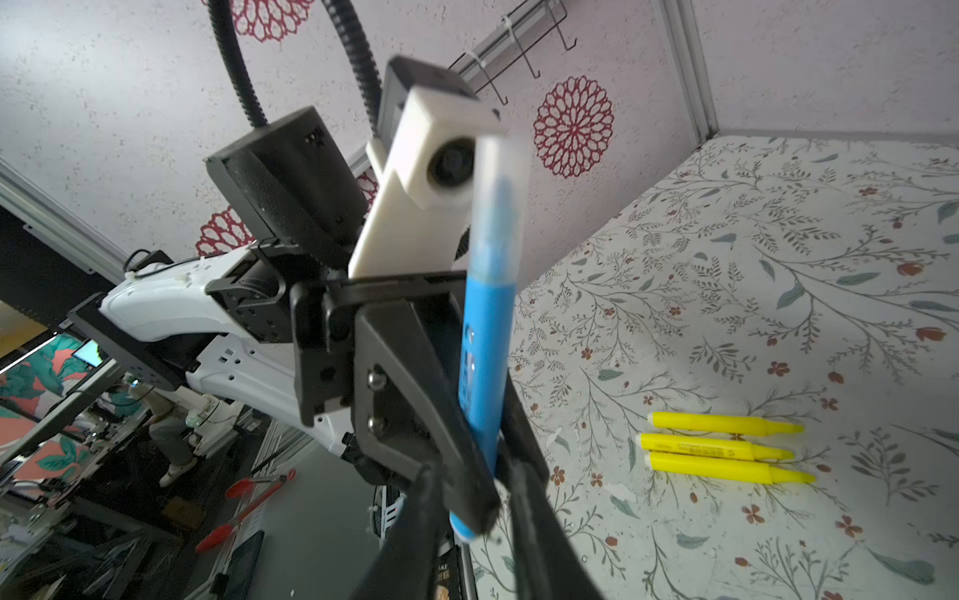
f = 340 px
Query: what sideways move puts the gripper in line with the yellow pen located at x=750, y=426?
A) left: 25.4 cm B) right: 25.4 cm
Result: B) right: 25.4 cm
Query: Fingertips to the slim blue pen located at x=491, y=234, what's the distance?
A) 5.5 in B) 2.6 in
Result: B) 2.6 in
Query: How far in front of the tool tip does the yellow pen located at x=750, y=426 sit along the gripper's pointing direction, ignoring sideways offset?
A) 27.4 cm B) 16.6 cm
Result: B) 16.6 cm
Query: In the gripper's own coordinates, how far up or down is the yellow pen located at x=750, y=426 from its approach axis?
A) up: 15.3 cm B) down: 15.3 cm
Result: B) down: 15.3 cm
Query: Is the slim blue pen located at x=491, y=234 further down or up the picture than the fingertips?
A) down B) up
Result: B) up
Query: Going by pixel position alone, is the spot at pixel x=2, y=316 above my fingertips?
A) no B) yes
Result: B) yes
